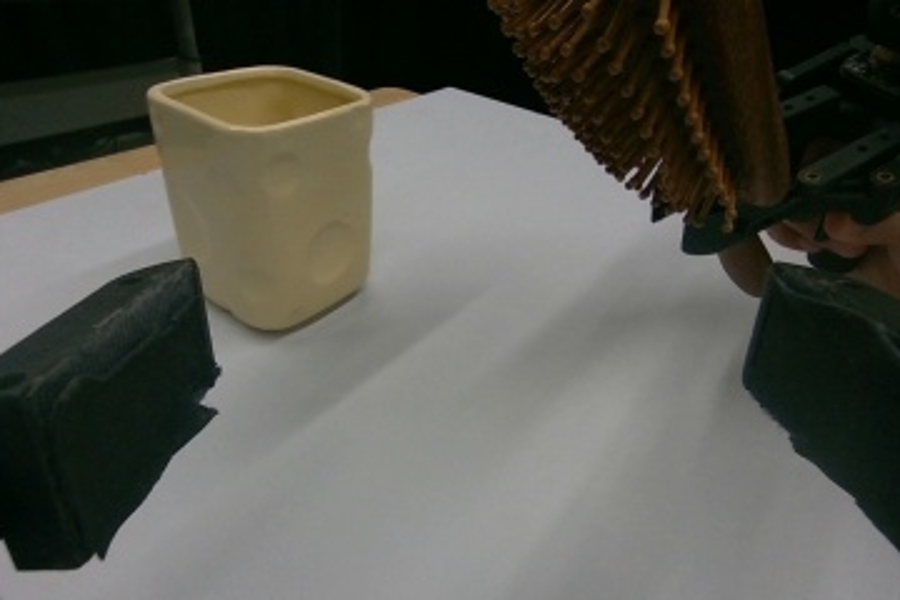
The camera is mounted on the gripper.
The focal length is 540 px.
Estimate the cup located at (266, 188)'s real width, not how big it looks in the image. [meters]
0.098 meters
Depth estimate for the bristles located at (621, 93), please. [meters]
0.141 meters
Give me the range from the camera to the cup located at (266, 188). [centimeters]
22.8 centimeters
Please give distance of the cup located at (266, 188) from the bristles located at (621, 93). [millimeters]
149 millimeters
